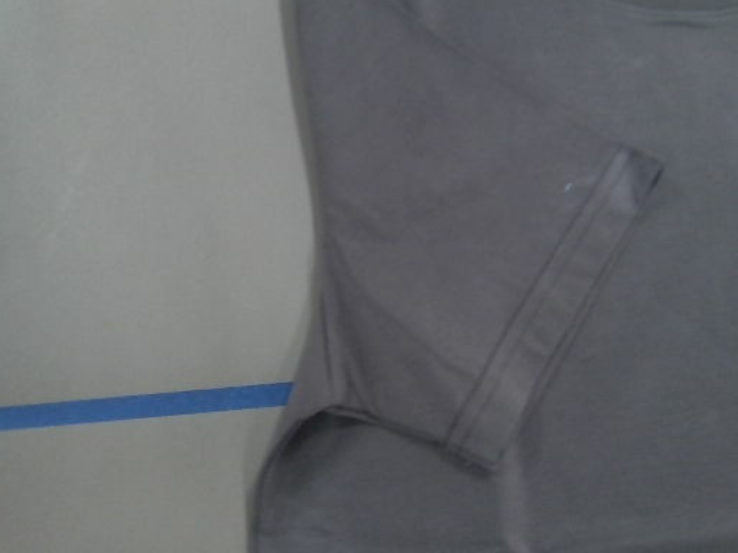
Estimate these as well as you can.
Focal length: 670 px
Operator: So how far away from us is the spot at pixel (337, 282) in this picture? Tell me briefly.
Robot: About 30.3cm.
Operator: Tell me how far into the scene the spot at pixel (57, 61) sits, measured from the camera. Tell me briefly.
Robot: 33.1cm or so.
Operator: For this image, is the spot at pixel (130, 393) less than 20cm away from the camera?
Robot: no
